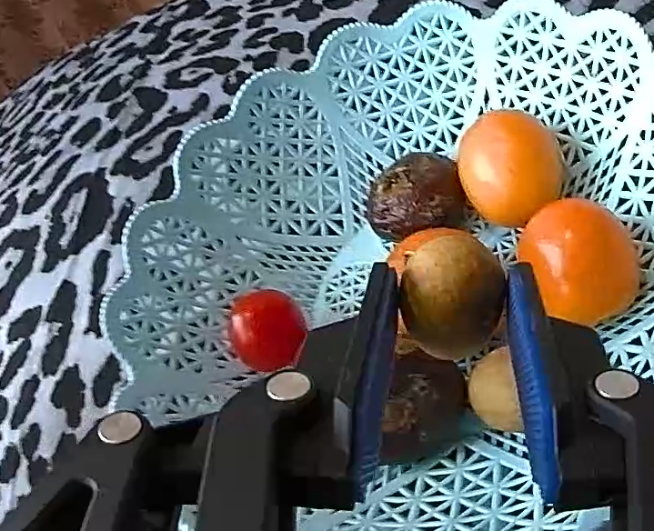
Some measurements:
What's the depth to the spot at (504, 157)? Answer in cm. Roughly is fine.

Approx. 18 cm.

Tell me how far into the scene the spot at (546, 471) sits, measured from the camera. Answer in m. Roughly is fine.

Approx. 0.07 m.

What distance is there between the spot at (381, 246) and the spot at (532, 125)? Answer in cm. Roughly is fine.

Approx. 8 cm.

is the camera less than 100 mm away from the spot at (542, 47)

No.

